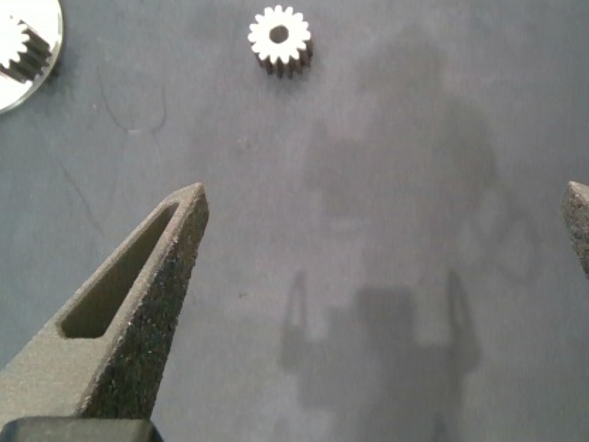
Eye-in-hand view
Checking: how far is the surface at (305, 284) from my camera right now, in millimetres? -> It's 321 millimeters away.
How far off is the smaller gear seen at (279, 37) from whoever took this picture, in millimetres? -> About 329 millimeters from the camera.
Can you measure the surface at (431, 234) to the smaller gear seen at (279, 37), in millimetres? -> They're about 176 millimeters apart.
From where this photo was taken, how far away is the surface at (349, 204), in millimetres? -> I'd say 323 millimeters.
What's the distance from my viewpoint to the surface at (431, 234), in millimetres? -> The depth is 312 millimeters.
